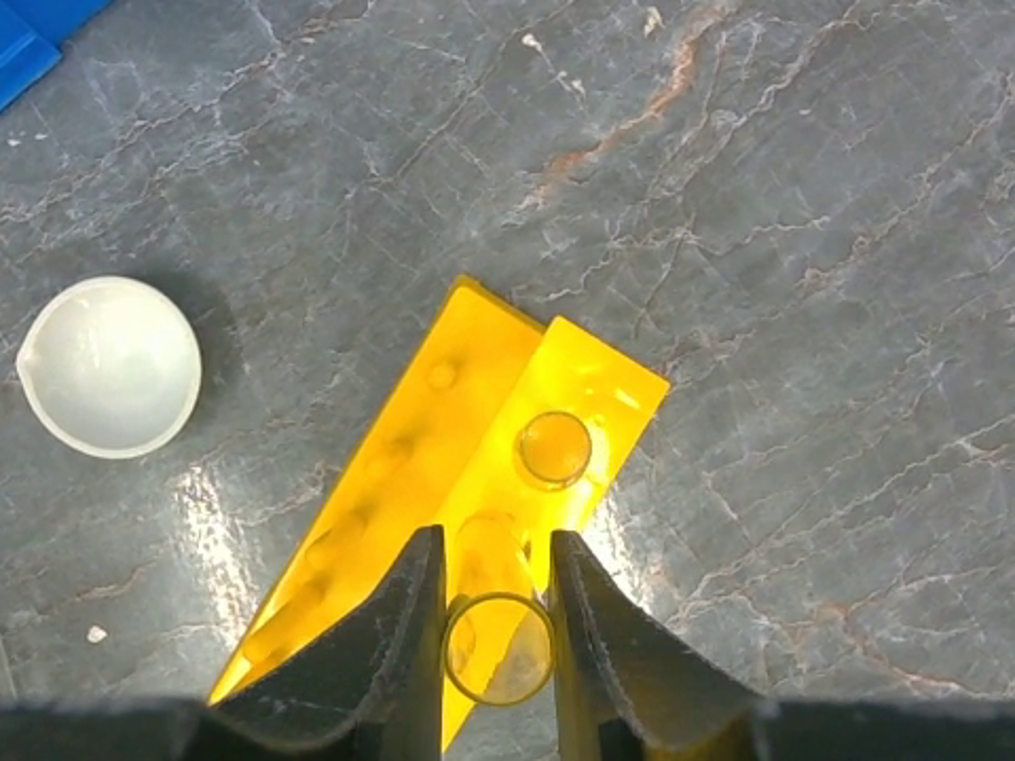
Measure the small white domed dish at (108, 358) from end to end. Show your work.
Physical size: about 6.6 cm
Edge pixels: (48, 304), (177, 432)
Size in the image = sqrt((177 - 48)^2 + (432 - 304)^2) = 182 px
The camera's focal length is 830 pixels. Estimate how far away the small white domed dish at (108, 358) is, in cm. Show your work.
Depth = focal length * physical size / size in the image = 830 * 6.6 / 182 = 30.1 cm
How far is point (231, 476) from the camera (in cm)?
32.3
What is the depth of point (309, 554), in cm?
31.2
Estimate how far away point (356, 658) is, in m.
0.088
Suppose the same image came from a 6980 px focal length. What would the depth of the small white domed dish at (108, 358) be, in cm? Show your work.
Depth = focal length * physical size / size in the image = 6980 * 6.6 / 182 = 253.1 cm
